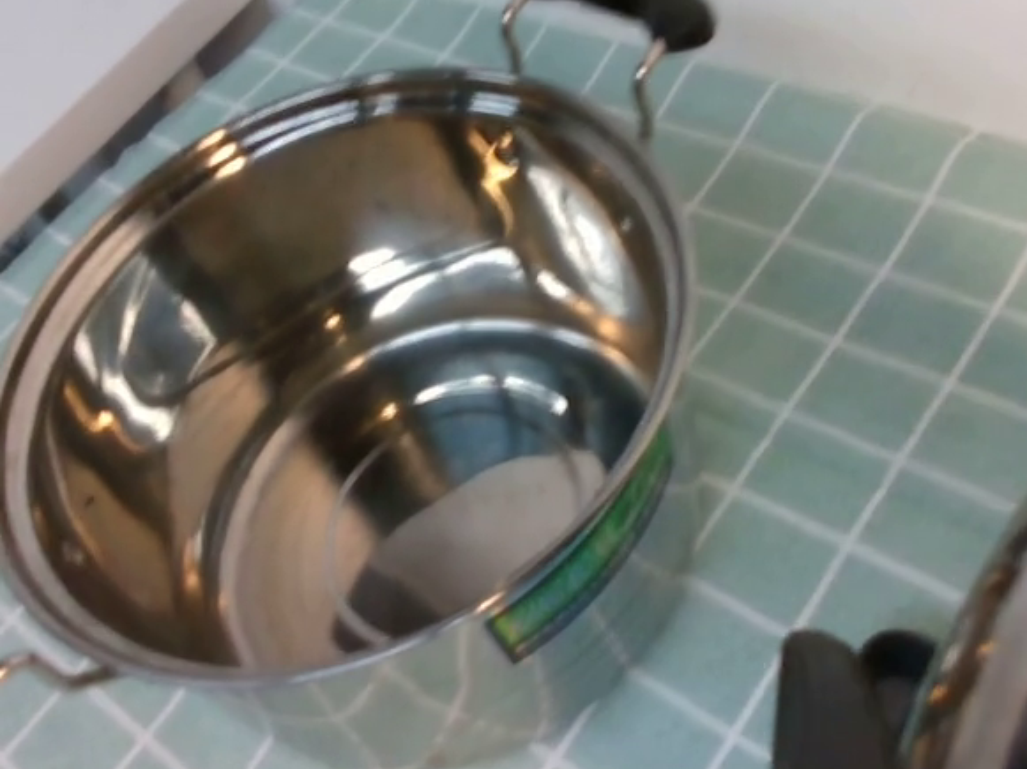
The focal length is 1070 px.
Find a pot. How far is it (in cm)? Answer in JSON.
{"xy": [350, 474], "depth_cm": 46.9}
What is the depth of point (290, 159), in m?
0.422
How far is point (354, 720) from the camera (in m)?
0.309
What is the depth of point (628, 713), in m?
0.385
